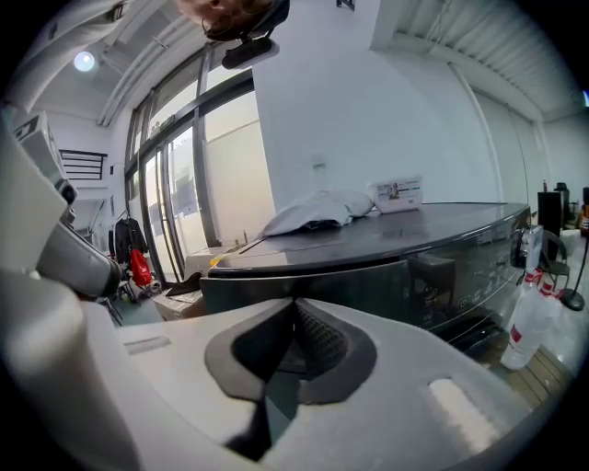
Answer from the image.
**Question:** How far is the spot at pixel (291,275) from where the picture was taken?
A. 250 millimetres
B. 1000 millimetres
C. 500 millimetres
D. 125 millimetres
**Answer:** D

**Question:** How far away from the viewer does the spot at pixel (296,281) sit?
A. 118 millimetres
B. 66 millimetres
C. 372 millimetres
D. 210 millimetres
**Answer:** A

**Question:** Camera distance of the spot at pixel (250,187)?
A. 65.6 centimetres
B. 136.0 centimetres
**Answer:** B

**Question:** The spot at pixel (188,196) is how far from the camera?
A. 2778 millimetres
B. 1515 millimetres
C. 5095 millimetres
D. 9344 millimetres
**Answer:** B

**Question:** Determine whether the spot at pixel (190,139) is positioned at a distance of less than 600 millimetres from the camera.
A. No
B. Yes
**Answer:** A

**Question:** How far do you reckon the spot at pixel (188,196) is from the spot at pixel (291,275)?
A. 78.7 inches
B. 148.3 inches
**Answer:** A

